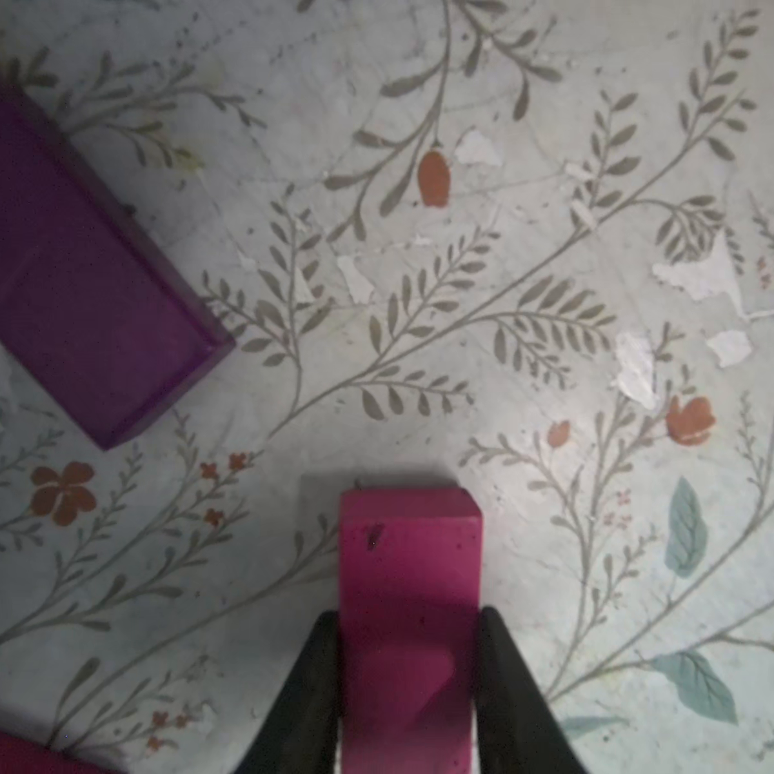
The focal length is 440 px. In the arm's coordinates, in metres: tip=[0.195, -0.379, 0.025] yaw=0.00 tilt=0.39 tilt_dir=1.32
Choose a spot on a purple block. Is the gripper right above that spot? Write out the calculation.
Purple block: pixel (33, 255)
Spot straight below the gripper: (404, 631)
Error right in the image ≈ -0.065 m
Error up in the image ≈ 0.074 m
Image right, in the arm's axes = (cos(yaw), sin(yaw)) = (cos(0.00), sin(0.00)) = (1.000, 0.000)
Image up, in the arm's axes = (-sin(yaw), cos(yaw)) = (0.000, 1.000)
Move = error right × image right + error up × image up = -0.065 × (1.000, 0.000) + 0.074 × (0.000, 1.000) = (-0.065, 0.074) m
Goal = tip + move = (0.195, -0.379) + (-0.065, 0.074) = (0.130, -0.305) m
Distance to move = √((-0.065)² + 0.074²) = 0.098 m
Lined up (within 0.02 m)? 0.098 ≥ 0.02, so no
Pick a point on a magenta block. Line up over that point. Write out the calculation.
Magenta block: pixel (410, 556)
Spot straight below the gripper: (404, 631)
Error right in the image ≈ 0.000 m
Error up in the image ≈ 0.020 m
Image right, in the arm's axes = (cos(yaw), sin(yaw)) = (cos(0.00), sin(0.00)) = (1.000, 0.000)
Image up, in the arm's axes = (-sin(yaw), cos(yaw)) = (0.000, 1.000)
Move = error right × image right + error up × image up = 0.000 × (1.000, 0.000) + 0.020 × (0.000, 1.000) = (0.000, 0.020) m
Goal = tip + move = (0.195, -0.379) + (0.000, 0.020) = (0.195, -0.359) m
Distance to move = √(0.000² + 0.020²) = 0.02000 m
Lined up to begin with (within 0.02 m)? 0.02000 ≥ 0.02, so no
